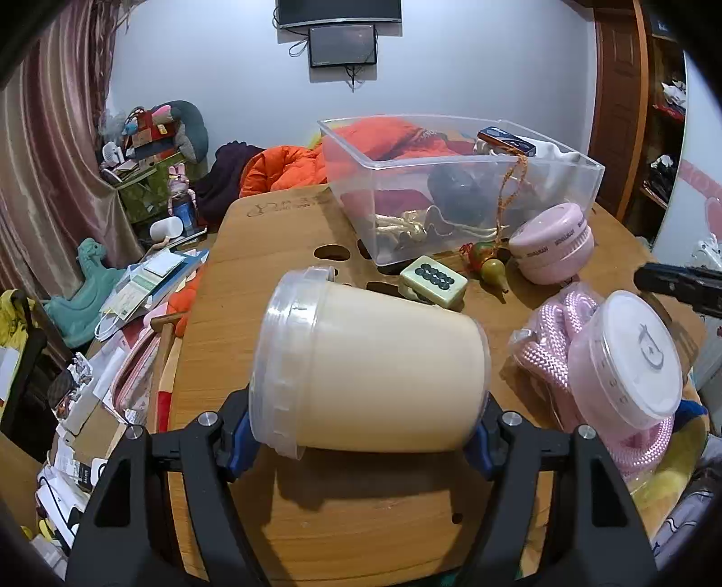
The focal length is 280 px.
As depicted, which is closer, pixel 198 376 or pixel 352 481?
pixel 352 481

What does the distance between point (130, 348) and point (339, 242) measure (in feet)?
2.012

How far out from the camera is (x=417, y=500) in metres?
0.085

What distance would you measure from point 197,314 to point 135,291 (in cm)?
60.0

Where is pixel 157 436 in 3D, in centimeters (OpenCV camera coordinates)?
(-6.5, 4.6, 6.2)

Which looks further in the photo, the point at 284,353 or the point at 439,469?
the point at 439,469

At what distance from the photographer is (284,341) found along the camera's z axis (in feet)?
0.225

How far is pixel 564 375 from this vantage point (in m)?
0.094

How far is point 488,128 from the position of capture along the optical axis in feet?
0.653

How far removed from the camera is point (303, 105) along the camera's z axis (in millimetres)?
1431

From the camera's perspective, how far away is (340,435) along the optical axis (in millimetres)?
72

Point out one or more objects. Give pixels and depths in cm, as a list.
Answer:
- wooden table [361,519]: 8.1 cm
- cream lidded tub [370,366]: 7.1 cm

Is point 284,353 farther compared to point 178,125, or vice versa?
point 178,125

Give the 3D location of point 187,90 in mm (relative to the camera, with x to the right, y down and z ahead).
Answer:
(-1138, -1314, 1176)

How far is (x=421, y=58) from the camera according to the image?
1267 millimetres

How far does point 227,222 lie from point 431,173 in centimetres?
19.7

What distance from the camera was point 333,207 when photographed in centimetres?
25.0

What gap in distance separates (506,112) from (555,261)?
210.3 centimetres
